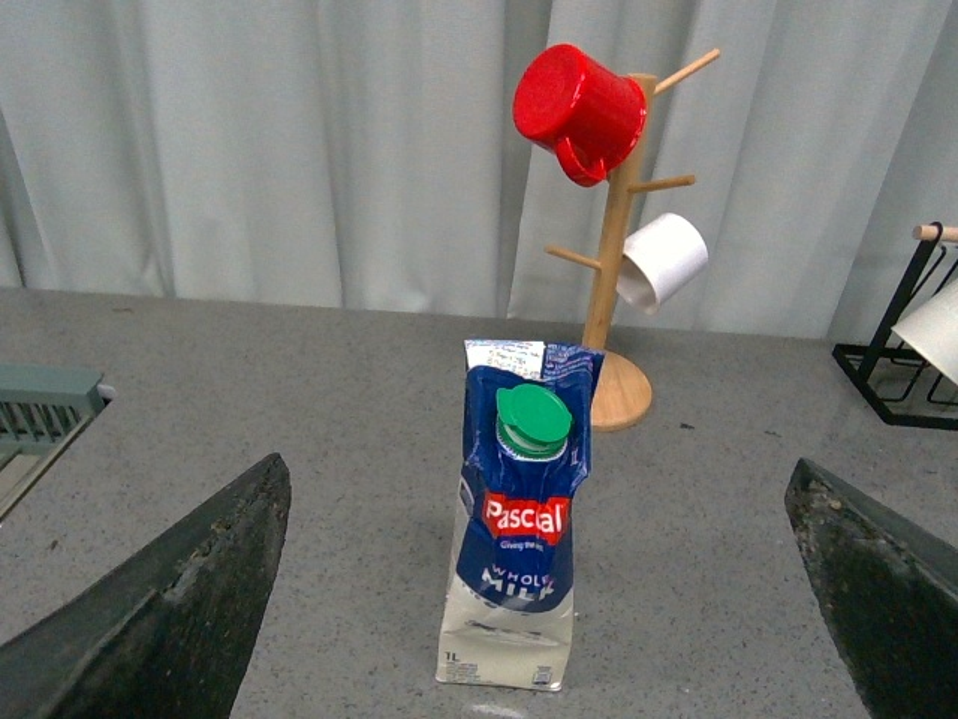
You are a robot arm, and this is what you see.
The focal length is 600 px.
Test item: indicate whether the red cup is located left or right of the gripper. right
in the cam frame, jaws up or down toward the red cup up
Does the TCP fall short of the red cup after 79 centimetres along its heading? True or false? false
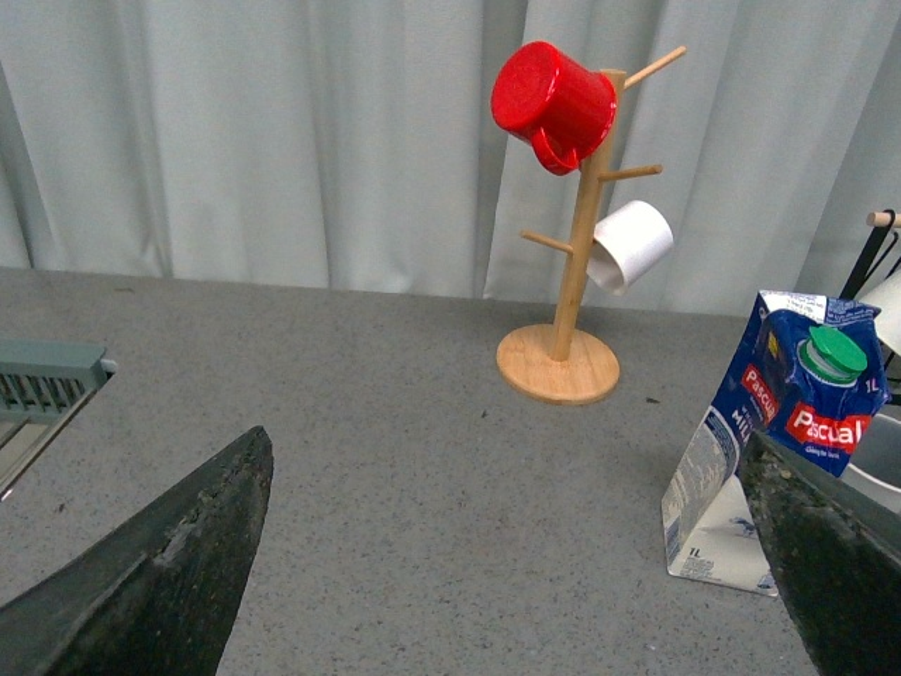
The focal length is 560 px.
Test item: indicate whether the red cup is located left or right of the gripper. right
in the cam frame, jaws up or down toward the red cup up
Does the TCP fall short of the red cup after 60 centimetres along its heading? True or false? false
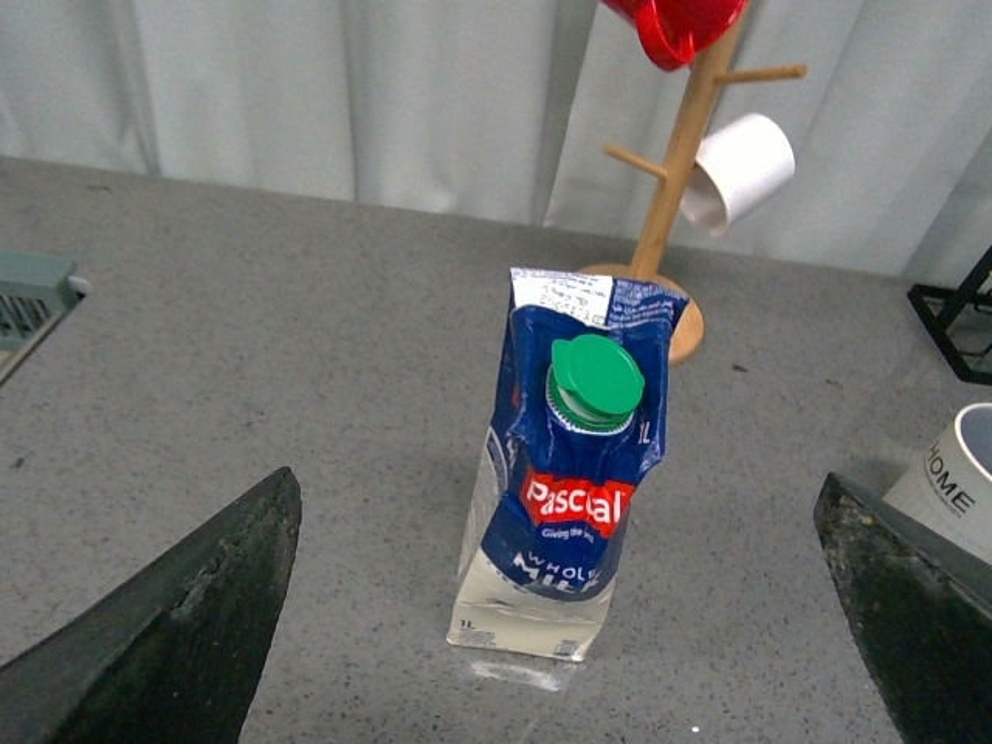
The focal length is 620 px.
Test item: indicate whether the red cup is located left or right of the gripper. right
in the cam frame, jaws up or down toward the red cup up
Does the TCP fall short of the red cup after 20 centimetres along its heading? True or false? true
